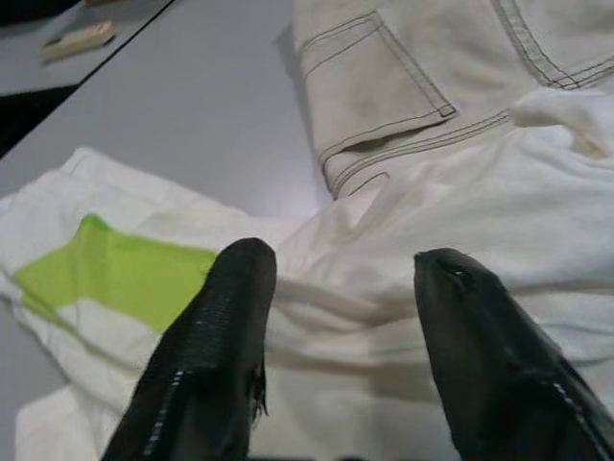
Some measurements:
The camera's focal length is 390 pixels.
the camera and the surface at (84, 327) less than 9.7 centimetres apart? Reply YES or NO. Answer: NO
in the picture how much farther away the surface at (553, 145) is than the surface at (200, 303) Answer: 5.9 centimetres.
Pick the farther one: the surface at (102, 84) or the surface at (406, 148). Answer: It's the surface at (102, 84).
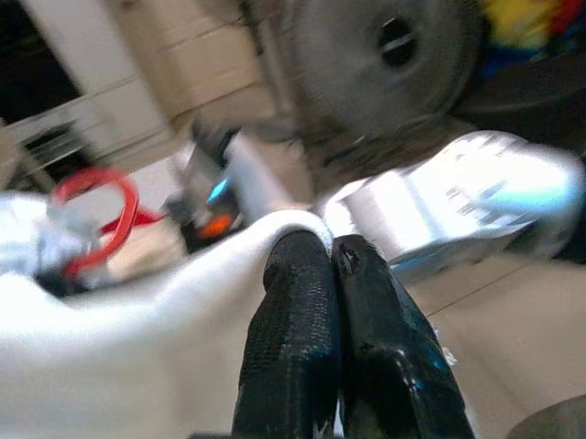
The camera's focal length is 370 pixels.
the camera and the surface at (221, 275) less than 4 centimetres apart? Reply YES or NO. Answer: NO
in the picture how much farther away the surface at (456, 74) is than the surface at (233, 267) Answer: 80.4 centimetres.
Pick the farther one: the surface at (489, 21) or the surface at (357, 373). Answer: It's the surface at (489, 21).
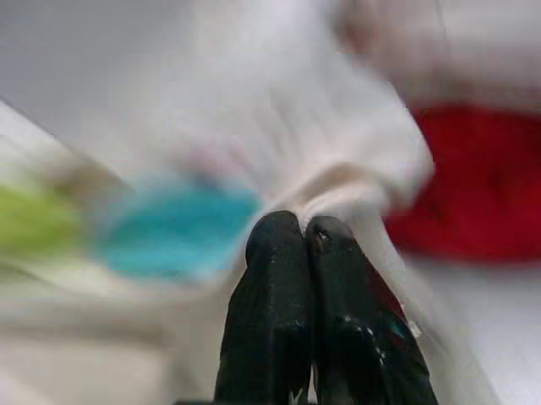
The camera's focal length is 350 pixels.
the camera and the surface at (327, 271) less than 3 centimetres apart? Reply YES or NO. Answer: NO
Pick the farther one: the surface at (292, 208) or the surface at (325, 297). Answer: It's the surface at (292, 208).
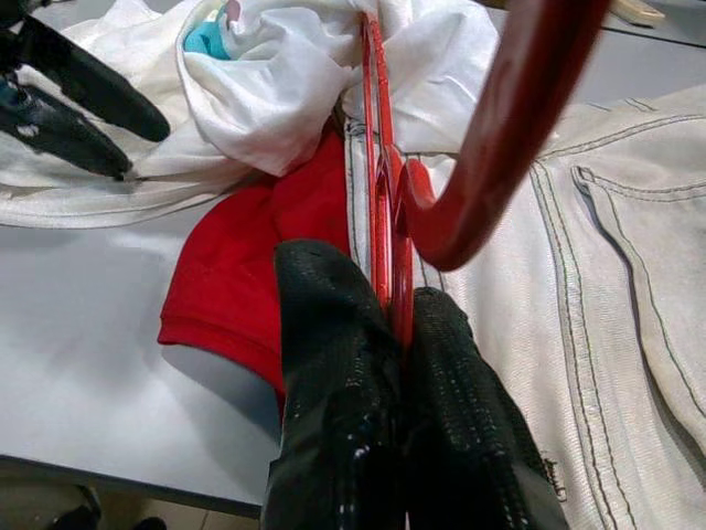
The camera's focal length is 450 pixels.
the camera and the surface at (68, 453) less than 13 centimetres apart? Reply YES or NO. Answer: NO
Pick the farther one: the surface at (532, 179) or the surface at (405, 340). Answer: It's the surface at (532, 179).
